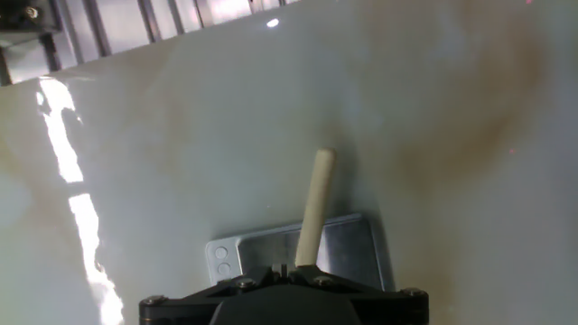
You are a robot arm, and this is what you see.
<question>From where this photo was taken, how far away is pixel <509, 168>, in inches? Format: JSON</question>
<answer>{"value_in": 12.1}</answer>
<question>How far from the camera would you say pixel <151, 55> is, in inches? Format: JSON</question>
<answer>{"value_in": 12.0}</answer>
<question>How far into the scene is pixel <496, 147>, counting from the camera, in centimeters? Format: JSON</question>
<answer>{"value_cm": 30.7}</answer>
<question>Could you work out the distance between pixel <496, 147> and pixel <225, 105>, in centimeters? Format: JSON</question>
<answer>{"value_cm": 20.6}</answer>
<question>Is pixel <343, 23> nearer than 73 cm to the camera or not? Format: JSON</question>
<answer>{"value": true}</answer>
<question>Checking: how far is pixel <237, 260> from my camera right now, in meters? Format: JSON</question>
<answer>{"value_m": 0.303}</answer>
